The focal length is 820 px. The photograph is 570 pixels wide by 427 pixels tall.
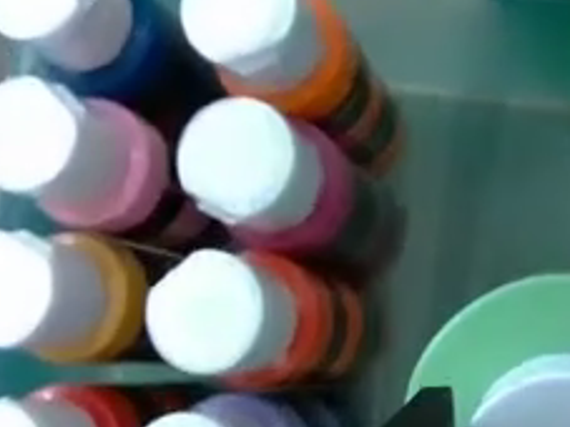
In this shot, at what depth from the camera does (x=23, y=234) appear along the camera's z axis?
20.9cm

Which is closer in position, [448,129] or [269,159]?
[269,159]

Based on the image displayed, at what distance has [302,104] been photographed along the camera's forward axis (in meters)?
0.214

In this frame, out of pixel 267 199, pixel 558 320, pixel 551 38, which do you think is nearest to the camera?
pixel 558 320

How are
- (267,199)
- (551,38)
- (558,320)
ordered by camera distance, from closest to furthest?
(558,320) < (267,199) < (551,38)

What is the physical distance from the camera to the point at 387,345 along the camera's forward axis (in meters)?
0.270

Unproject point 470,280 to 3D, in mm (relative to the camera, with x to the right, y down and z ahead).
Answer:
(61, 22, 264)

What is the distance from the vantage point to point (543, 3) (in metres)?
0.212

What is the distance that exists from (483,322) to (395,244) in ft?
0.519

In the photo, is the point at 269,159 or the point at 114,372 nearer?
the point at 269,159

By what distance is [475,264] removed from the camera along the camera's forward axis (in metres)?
0.265

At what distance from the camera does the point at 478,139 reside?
272 mm

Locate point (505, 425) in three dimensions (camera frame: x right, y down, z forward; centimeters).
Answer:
(2.6, 2.5, 9.1)

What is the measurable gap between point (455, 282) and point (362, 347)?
3.9 centimetres

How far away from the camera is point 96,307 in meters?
0.214

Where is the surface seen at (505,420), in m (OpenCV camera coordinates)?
(0.026, 0.024, 0.091)

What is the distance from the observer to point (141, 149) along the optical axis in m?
0.226

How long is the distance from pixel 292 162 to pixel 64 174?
55 millimetres

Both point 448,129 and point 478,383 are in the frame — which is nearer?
point 478,383

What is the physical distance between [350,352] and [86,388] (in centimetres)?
7.0

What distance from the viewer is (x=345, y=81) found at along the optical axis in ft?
0.720

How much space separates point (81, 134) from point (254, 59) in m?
0.045

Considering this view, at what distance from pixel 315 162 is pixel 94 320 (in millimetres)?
68
